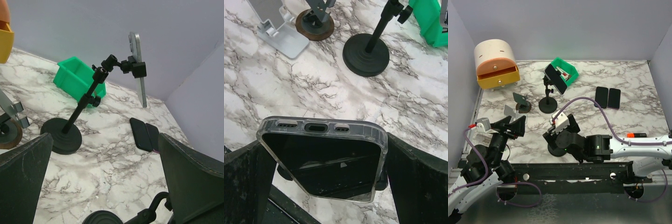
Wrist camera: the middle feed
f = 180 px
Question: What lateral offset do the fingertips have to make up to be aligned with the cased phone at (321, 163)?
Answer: 5 mm to the left

